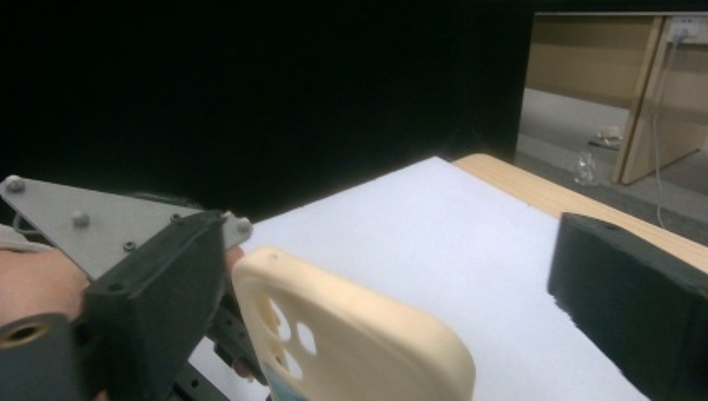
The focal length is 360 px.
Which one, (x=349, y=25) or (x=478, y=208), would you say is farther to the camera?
(x=349, y=25)

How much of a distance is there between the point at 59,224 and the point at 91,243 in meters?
0.014

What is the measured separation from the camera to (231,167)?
2.966ft

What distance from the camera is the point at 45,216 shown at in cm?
13.6

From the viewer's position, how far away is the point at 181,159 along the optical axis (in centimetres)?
81.6

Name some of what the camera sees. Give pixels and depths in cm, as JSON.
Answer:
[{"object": "case", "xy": [351, 343], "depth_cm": 9.0}]

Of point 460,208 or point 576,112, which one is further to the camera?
point 576,112

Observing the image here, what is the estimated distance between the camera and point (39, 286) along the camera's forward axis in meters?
0.182

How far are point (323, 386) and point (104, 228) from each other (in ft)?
0.341

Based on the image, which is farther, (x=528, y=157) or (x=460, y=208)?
(x=528, y=157)

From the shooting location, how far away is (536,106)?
97.73 inches

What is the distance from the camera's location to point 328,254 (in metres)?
0.445

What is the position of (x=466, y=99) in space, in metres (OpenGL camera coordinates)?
(0.461, 0.414, -1.478)

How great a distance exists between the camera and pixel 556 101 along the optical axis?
2.517 metres

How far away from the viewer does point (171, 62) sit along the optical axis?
2.428ft

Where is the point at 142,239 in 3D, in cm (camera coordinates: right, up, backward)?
(-8.4, -1.6, -14.4)

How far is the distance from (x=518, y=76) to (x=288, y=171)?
2.944ft

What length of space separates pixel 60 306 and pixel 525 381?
308mm
